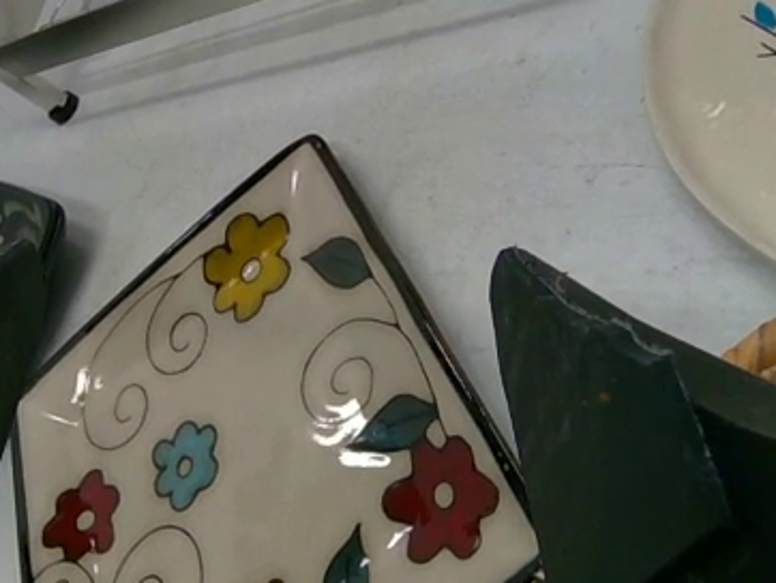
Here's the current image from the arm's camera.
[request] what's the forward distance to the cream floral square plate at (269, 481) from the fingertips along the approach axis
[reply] 1.1in
